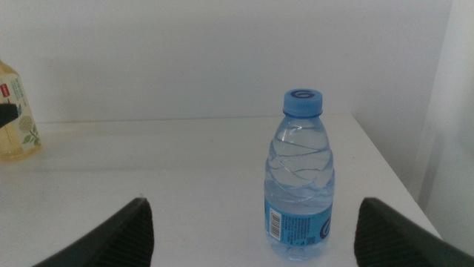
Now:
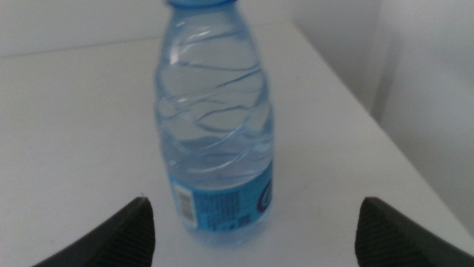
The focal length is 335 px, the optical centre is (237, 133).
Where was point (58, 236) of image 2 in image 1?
[186, 240]
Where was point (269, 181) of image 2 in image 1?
[328, 218]
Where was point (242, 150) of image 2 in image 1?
[314, 192]
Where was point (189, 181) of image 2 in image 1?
[281, 207]
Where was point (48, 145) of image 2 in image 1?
[174, 184]
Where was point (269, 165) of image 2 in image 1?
[330, 207]
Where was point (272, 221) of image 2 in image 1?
[328, 250]
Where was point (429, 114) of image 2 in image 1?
[467, 200]
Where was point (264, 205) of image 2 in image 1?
[324, 234]
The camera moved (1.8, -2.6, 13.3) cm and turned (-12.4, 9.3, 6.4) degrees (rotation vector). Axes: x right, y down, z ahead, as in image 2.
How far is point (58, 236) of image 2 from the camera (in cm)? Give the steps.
Match in image 1: (186, 240)
Lens distortion: small
Without the rotation = (186, 240) rotated by (12.4, -9.3, -6.4) degrees = (140, 174)
Shift in x = 140 - 58 = 82 px
Pixels from centre = 140 - 237 = -97 px
Depth = (focal length × move right - pixels from centre × move ahead) / shift = (335 × 1.8 - (-97) × 13.3) / 82 = (603 - (-1290.1)) / 82 = 1893.1 / 82 = 23.1 cm
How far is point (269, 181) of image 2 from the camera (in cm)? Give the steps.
Match in image 1: (328, 218)
Lens distortion: small
Without the rotation = (328, 218) rotated by (12.4, -9.3, -6.4) degrees = (274, 135)
Shift in y = 135 - 181 = -46 px
Pixels from centre = 135 - 133 = 2 px
Depth = (focal length × move down - pixels from centre × move ahead) / shift = (335 × (-2.6) - 2 × 13.3) / (-46) = (-871 - 26.6) / (-46) = -897.6 / (-46) = 19.5 cm
